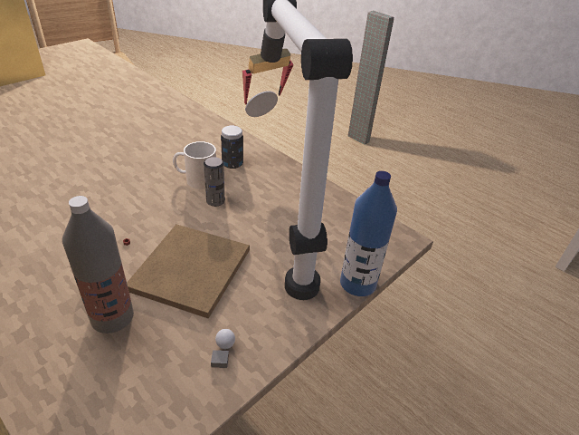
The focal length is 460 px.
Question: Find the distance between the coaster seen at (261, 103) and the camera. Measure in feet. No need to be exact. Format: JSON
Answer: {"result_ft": 4}

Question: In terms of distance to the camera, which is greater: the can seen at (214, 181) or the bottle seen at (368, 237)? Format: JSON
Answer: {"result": "can"}

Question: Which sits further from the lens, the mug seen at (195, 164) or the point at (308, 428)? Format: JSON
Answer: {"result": "point at (308, 428)"}

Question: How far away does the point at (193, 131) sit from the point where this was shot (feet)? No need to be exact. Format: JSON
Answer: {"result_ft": 5}

